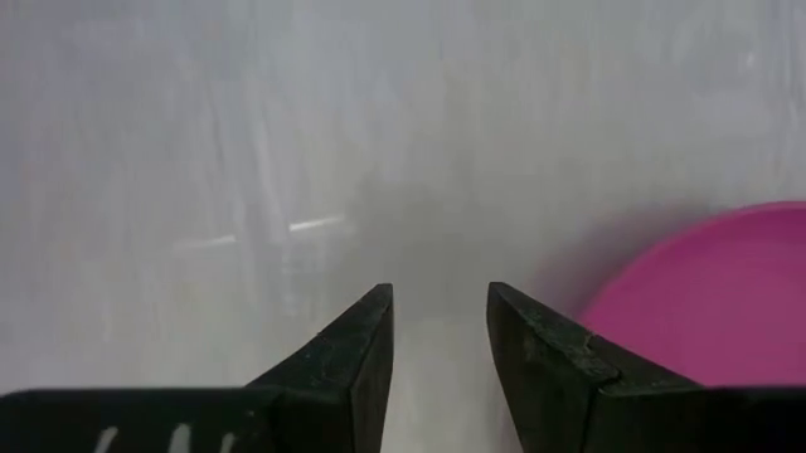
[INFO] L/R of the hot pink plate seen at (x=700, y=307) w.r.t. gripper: right
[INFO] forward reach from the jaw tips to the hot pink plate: 66 millimetres
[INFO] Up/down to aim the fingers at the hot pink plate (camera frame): down
